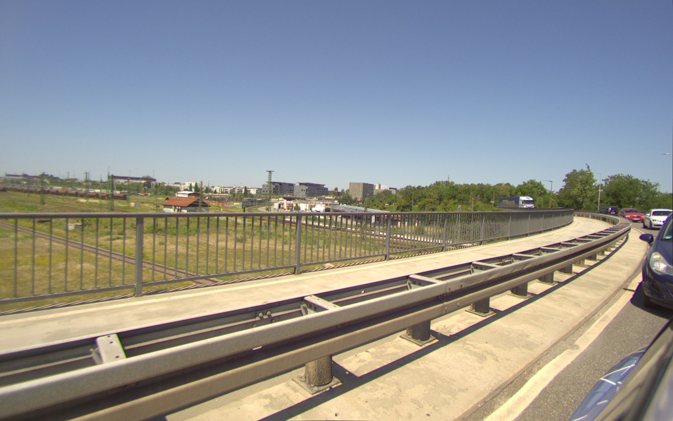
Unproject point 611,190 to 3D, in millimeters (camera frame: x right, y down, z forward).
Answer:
(58969, -3288, 73427)

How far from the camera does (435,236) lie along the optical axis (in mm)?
8611

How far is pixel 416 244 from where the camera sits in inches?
318

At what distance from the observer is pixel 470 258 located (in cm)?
795

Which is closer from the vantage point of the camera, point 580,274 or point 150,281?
point 580,274

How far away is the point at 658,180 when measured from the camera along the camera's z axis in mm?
71040

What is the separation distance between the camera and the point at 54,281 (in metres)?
33.8

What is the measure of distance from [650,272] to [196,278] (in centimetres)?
4006

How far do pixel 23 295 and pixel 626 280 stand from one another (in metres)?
39.7

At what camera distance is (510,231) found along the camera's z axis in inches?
482

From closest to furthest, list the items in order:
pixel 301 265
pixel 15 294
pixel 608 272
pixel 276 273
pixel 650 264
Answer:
pixel 650 264 < pixel 608 272 < pixel 15 294 < pixel 276 273 < pixel 301 265

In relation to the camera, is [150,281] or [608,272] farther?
[150,281]

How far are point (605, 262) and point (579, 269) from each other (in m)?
1.84

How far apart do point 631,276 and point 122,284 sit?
126 feet

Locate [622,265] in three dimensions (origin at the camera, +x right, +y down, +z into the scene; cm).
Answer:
(694, 135, 831)

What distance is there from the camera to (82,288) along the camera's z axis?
3191 centimetres

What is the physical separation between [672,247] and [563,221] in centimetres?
1658

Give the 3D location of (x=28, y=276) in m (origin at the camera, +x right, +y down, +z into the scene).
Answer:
(-31.12, 6.86, 35.66)

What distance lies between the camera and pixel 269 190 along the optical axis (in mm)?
75793

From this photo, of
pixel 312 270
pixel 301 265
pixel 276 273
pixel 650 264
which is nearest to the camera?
pixel 650 264

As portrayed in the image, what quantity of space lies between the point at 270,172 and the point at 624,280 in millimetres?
71931

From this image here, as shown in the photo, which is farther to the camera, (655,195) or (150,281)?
(655,195)

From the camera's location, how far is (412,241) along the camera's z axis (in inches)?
312
